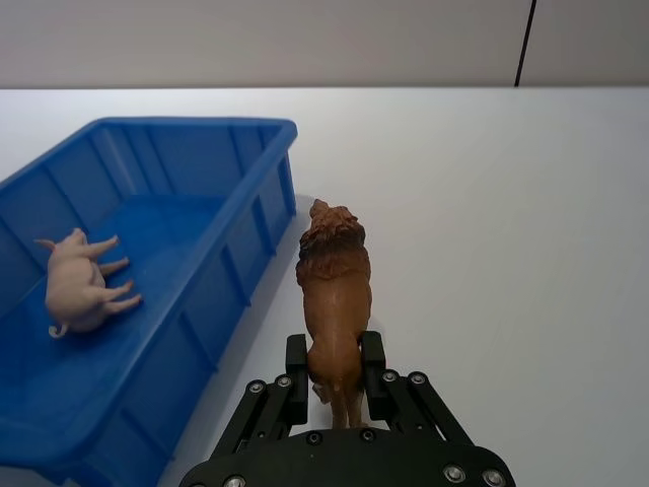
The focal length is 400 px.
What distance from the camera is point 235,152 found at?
308 millimetres

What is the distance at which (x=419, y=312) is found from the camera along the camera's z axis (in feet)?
0.795

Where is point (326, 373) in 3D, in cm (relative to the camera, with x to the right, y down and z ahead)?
(0.1, 5.0, 15.4)

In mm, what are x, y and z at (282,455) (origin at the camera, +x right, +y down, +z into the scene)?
(-11, 56, 105)

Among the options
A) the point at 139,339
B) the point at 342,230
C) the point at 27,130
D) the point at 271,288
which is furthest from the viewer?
the point at 27,130

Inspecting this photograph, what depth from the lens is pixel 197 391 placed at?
0.669 feet

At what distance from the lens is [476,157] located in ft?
1.186

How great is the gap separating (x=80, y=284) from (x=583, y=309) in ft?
0.978

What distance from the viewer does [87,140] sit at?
1.030 feet

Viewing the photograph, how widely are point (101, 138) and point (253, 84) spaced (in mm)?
272

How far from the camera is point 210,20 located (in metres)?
0.504

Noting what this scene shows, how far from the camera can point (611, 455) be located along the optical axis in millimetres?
175

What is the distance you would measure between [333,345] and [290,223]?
0.555ft

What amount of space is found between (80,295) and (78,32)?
1.645 ft

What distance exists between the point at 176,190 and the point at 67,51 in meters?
0.410

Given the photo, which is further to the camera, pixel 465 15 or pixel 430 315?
pixel 465 15

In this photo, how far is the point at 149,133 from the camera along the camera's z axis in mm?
316

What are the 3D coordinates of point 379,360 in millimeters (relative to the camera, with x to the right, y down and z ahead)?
(22, 45, 153)

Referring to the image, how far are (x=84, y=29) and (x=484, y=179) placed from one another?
22.36 inches

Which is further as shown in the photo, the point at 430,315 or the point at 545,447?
the point at 430,315

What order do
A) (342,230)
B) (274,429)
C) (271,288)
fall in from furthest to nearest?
(271,288), (342,230), (274,429)

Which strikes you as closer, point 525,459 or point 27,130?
point 525,459

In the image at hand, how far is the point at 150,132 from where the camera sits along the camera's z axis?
1.033 ft
